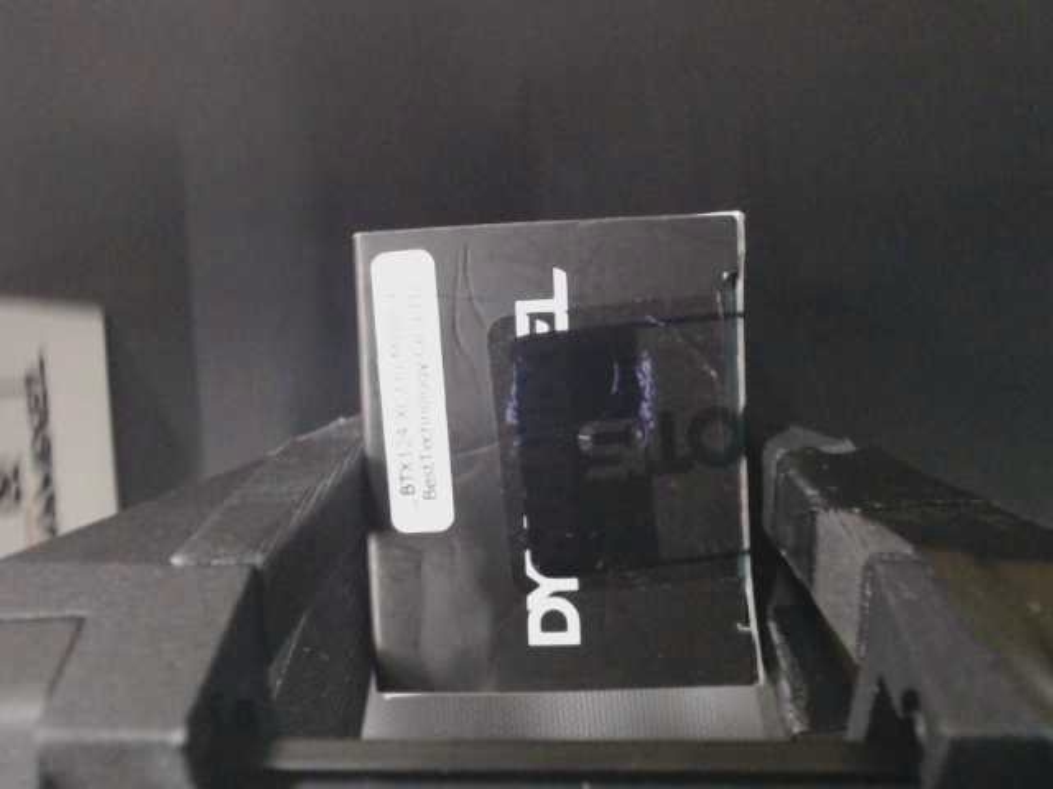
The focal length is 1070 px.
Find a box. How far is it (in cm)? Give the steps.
Position in the image: (553, 398)
Edge pixels: (548, 222), (566, 689)
Size in the image = √((566 − 548)² + (689 − 222)²) = 467 px
Physical size ≈ 5.6 cm
Depth = focal length × physical size ÷ size in the image = 1070 × 5.6 ÷ 467 = 12.8 cm
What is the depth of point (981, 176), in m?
0.19
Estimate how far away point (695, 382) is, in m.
0.13
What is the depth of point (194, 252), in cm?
19.9
